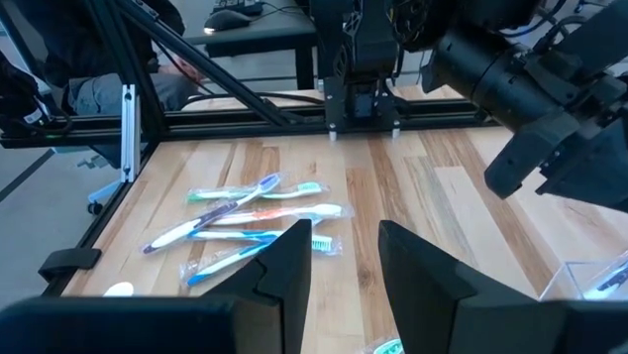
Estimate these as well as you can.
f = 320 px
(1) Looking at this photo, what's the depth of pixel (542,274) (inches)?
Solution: It's about 13.1 in away.
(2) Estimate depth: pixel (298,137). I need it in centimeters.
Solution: The camera is 56.0 cm from pixel (298,137).
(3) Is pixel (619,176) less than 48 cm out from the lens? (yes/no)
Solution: Yes.
